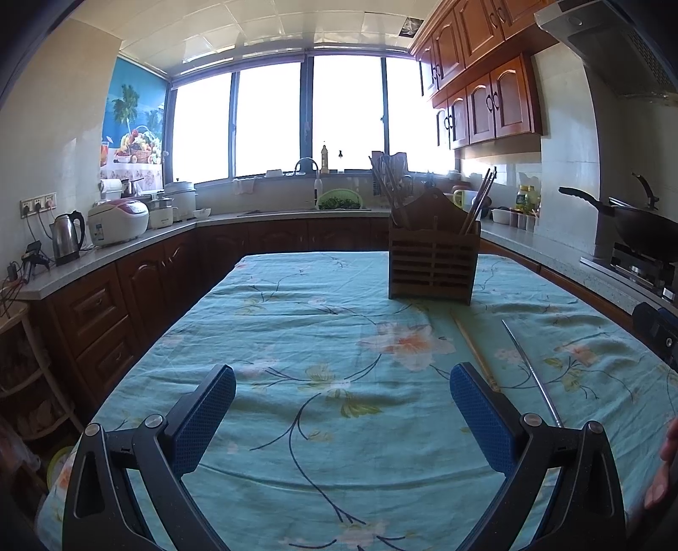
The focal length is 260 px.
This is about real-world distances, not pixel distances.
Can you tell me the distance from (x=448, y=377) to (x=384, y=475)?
0.128 metres

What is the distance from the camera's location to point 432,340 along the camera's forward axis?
0.987ft

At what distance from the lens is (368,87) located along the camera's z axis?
1.677 m

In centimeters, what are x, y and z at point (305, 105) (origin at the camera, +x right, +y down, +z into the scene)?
(-29.9, -148.3, 171.0)

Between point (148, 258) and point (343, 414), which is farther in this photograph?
point (148, 258)

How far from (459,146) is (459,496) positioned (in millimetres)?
1801

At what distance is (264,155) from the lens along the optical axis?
1.865 metres

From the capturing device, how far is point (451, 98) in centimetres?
132.5

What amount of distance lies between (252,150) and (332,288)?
1.933 metres

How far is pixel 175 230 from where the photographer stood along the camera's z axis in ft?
3.704

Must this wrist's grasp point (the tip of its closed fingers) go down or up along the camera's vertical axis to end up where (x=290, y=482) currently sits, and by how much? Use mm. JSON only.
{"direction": "down", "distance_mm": 94}

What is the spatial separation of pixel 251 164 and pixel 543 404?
2256mm

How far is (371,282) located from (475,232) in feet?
0.702

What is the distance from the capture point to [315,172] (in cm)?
179.4

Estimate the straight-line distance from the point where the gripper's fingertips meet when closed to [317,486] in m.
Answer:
0.096

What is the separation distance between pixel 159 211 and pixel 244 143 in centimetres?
98.2

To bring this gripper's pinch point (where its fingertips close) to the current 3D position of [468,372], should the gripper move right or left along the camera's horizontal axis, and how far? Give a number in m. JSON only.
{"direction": "right", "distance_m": 0.051}

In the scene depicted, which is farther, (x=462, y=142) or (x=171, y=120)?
(x=171, y=120)

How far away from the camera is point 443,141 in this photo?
1.603 meters

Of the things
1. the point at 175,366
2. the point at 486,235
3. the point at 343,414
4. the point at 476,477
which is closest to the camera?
the point at 476,477

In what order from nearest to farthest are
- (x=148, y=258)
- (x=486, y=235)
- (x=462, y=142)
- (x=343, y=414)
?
(x=343, y=414) < (x=486, y=235) < (x=148, y=258) < (x=462, y=142)

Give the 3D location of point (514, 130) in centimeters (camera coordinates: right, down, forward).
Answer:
(78.2, -72.3, 83.1)

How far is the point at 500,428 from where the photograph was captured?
6.1cm

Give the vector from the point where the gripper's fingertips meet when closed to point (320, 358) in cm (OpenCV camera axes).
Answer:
(-2.4, 4.0, 14.4)

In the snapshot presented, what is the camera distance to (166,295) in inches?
42.33

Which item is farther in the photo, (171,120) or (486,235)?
(171,120)

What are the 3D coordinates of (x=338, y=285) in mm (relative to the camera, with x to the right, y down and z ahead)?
(-7, -7, 476)
